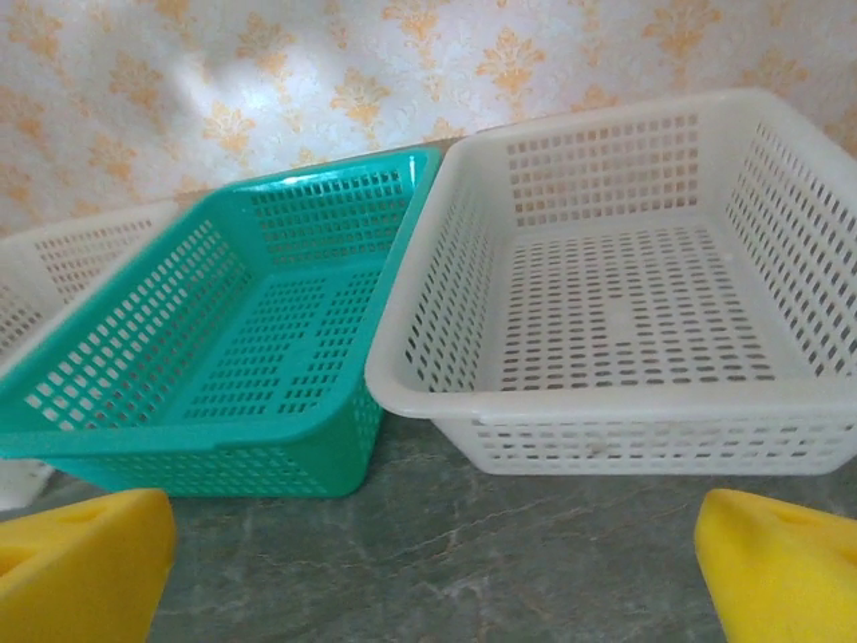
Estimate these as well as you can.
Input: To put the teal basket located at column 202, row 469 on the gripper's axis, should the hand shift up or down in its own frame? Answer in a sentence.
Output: Move the gripper down.
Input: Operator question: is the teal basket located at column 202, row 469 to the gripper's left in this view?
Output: yes
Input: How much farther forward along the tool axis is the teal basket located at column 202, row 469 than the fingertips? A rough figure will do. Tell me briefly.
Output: About 7in.
